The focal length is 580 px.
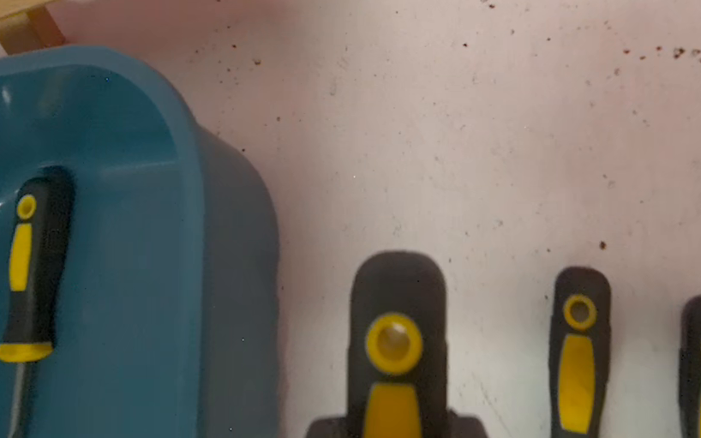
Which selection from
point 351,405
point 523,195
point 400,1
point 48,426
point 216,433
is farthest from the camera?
point 48,426

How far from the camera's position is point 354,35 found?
0.676 feet

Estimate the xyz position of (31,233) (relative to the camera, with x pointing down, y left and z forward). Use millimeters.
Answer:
(3, 114, 226)

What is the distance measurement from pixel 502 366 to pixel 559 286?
3.0 centimetres

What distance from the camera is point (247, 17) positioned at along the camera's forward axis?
0.223 meters

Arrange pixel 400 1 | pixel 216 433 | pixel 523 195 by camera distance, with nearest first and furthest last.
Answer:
1. pixel 216 433
2. pixel 523 195
3. pixel 400 1

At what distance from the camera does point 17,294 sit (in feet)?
0.741

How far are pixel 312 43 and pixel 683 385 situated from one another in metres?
0.156

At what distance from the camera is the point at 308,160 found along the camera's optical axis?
205 millimetres

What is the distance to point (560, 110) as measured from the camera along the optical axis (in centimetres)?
17.6

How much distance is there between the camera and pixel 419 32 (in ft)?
0.646

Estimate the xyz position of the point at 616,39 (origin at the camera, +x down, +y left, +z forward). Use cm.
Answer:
(-5.4, -8.6, 17.2)

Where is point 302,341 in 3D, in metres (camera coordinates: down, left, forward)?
(0.035, 0.014, 0.198)

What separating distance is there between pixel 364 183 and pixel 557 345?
3.07 inches

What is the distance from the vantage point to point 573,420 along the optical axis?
15.3 centimetres

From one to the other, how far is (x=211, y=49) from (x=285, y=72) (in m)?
0.035

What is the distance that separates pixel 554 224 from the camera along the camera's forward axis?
0.568 feet

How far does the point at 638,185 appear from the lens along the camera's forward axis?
16.6 centimetres

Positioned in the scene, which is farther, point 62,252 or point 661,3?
point 62,252

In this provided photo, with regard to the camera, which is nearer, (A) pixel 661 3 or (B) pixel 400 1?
(A) pixel 661 3

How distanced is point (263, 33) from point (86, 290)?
0.109 m

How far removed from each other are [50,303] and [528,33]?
197mm

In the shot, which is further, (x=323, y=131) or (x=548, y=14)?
(x=323, y=131)
